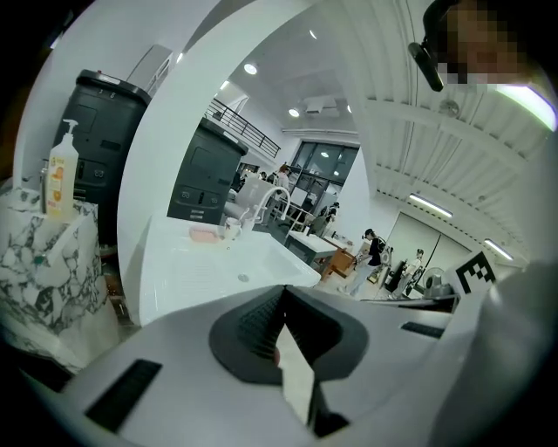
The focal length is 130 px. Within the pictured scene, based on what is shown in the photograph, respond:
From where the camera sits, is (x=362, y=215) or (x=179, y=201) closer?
(x=179, y=201)

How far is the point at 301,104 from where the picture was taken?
14.508 feet

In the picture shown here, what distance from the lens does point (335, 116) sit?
4.325 metres

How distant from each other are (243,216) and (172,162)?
411 millimetres

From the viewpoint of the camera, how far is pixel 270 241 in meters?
0.837

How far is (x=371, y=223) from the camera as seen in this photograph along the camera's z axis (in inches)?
168.59

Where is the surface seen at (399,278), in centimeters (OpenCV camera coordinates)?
(387.3, 188.3, 325.5)

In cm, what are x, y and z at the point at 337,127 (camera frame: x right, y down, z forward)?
(244.5, -411.7, 475.5)

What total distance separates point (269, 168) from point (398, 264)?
753.9cm

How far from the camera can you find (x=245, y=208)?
62.95 inches

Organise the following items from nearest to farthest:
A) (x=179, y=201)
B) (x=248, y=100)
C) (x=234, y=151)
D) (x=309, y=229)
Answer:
1. (x=179, y=201)
2. (x=234, y=151)
3. (x=309, y=229)
4. (x=248, y=100)

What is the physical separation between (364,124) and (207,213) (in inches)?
96.67

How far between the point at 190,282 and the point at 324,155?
6.952 meters

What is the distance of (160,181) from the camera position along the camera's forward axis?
39.7cm

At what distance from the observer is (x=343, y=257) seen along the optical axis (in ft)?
7.526

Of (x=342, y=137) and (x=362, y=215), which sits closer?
(x=362, y=215)

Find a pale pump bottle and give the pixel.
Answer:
[59, 178]

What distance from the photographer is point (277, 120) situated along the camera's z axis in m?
6.056
